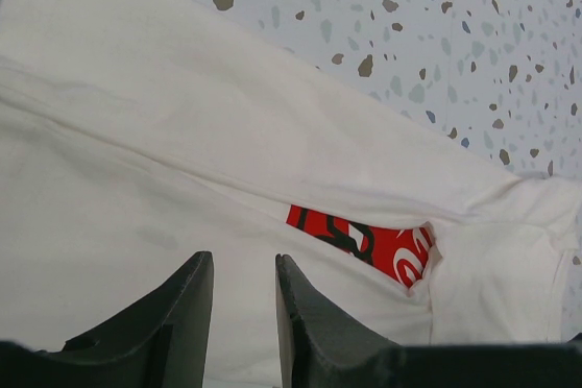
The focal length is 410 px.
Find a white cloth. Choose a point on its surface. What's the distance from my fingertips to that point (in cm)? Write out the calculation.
Where the fingertips would meet: pixel (242, 260), depth ≈ 14.8 cm
White cloth: pixel (131, 135), depth ≈ 26.6 cm
Ahead = object depth - fingertip depth = 26.6 - 14.8 = 11.8 cm
Right of the fingertips ≈ -7.9 cm
Down from the fingertips ≈ -6.2 cm
Total distance = √(ahead² + right² + down²) = √(11.8² + (-7.9)² + (-6.2)²) = 15.5 cm
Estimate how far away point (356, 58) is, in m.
0.359
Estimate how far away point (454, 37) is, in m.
0.423
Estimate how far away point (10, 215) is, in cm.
23.2
